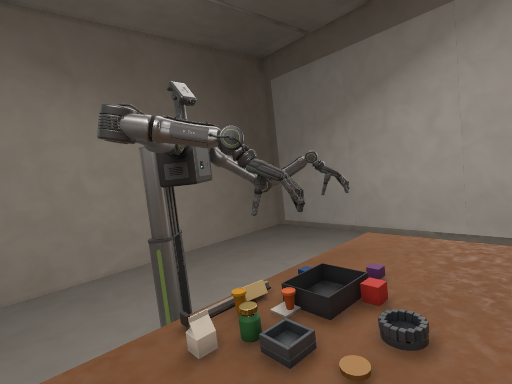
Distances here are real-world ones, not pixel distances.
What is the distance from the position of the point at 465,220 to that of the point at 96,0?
5.292 m

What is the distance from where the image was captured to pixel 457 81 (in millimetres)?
3565

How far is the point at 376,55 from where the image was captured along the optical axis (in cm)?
424.1

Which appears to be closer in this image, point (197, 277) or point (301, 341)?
point (301, 341)

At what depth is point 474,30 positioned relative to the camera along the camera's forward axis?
3378 mm

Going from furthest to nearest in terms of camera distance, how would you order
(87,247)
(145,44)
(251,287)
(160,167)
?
(145,44)
(87,247)
(160,167)
(251,287)

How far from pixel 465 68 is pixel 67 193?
5135mm

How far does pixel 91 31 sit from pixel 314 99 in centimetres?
350.1

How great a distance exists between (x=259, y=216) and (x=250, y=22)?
339.5 cm

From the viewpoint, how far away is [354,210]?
4.857 m

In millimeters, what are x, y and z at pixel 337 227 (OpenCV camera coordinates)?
(1447, 630, 5189)

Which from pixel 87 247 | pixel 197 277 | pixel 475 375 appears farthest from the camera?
pixel 87 247

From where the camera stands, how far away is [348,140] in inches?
187.44

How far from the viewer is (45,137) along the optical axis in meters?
3.588

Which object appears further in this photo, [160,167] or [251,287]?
[160,167]

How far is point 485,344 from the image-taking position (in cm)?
67.2

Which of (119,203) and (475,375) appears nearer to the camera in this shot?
(475,375)

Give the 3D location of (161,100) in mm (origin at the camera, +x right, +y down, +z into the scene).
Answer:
(-1476, -1430, 4567)

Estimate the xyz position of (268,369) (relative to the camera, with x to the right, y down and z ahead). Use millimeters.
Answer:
(29, 408, 671)

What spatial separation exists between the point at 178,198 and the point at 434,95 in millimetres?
3923

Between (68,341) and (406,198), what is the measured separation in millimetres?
4278

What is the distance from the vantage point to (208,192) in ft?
16.749

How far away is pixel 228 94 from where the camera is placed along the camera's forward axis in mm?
5416
